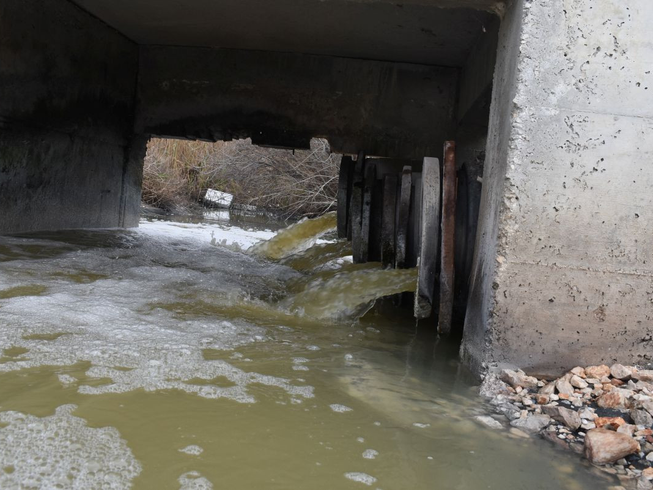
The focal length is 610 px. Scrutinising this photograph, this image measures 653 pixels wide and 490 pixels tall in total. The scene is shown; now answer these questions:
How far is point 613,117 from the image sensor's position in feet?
9.72

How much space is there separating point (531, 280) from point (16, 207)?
5.28 meters

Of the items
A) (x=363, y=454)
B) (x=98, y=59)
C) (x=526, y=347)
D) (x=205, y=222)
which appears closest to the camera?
(x=363, y=454)

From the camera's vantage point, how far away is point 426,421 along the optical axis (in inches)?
92.8

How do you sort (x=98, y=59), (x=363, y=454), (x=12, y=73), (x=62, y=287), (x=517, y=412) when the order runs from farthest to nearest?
(x=98, y=59) > (x=12, y=73) > (x=62, y=287) > (x=517, y=412) > (x=363, y=454)

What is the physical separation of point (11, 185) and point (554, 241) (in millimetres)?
5268

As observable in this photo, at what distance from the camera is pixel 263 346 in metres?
3.14

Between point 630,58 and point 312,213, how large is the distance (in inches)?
458

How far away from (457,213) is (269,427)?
2340 millimetres

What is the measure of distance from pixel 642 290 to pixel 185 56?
238 inches

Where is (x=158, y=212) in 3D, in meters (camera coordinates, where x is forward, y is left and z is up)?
(14.16, 3.92, 0.75)

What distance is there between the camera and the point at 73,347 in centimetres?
269

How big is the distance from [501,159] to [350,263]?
3206 mm

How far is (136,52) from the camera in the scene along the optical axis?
7494mm

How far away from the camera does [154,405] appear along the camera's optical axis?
216 cm

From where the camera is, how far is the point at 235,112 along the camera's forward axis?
7.38 m

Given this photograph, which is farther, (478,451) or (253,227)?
(253,227)

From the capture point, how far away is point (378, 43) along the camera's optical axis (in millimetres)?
6385

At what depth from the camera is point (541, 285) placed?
117 inches

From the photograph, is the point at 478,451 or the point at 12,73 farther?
the point at 12,73

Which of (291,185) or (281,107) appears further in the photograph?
(291,185)

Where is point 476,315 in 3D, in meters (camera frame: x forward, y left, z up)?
(3.23, -0.80, -0.37)

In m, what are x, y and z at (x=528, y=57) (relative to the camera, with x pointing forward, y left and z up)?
(2.97, -0.99, 0.92)
